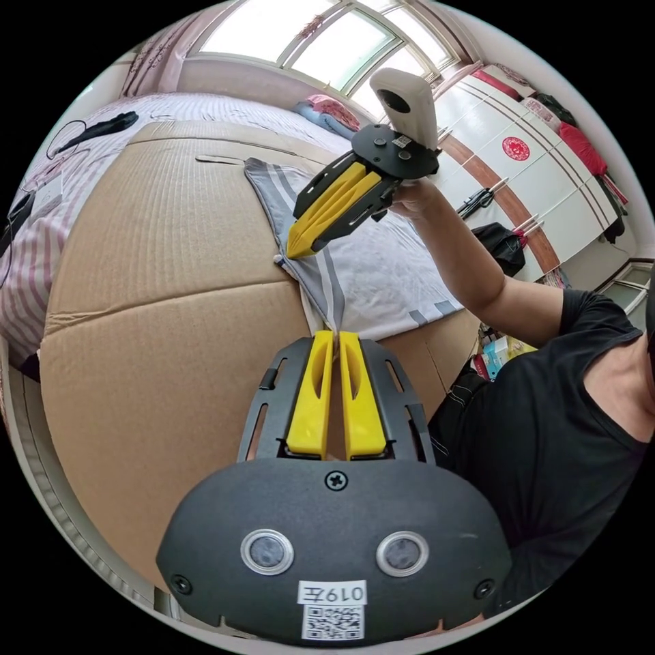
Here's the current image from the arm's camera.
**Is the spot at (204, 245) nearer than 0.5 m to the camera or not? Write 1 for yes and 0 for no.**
1

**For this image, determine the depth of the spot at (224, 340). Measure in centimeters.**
Roughly 17.2 cm.

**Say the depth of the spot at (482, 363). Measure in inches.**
76.6 in or so.

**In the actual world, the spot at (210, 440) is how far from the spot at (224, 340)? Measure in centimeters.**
Best guess: 9.5 cm.

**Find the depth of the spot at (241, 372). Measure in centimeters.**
17.0 cm or so.

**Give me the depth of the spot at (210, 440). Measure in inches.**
Maybe 5.2 in.

